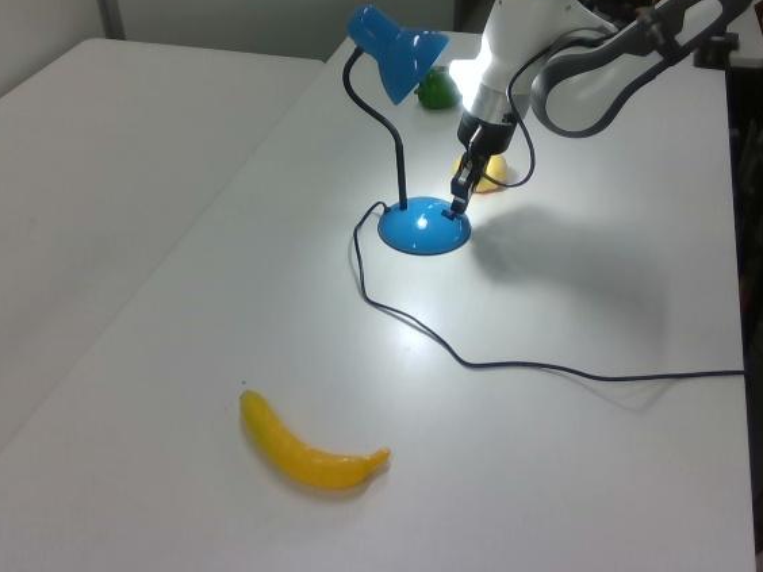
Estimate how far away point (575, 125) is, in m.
0.941
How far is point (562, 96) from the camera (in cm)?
92.6
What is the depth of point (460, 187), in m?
1.127
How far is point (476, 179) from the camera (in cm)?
115.8
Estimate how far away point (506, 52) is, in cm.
100.4
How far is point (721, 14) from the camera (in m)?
0.854
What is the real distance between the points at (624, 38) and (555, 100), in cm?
9.7
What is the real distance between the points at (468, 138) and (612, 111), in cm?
22.2
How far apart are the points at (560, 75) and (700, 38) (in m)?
0.147
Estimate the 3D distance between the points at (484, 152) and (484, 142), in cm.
1.5
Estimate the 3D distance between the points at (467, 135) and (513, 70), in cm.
11.9
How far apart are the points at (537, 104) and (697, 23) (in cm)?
18.8
